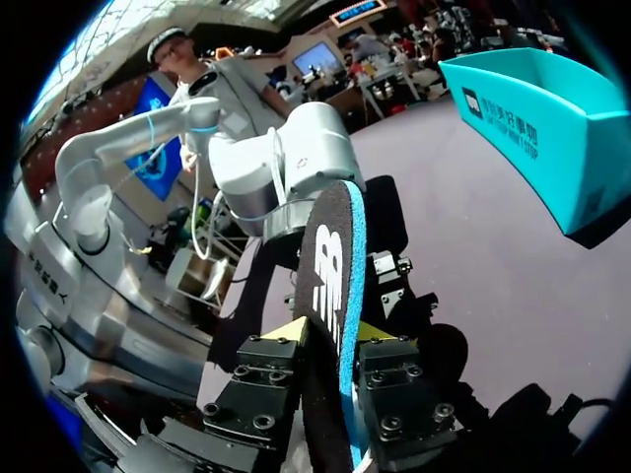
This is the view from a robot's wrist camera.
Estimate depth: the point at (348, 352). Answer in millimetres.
77 mm from the camera.
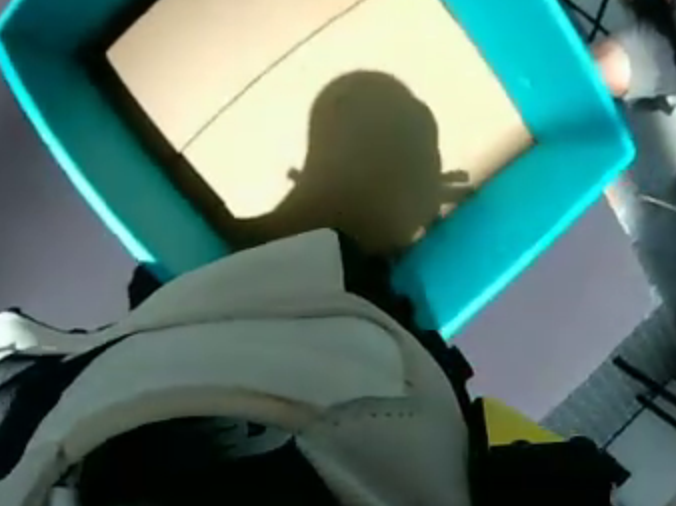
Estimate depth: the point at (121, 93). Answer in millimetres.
326 mm from the camera.
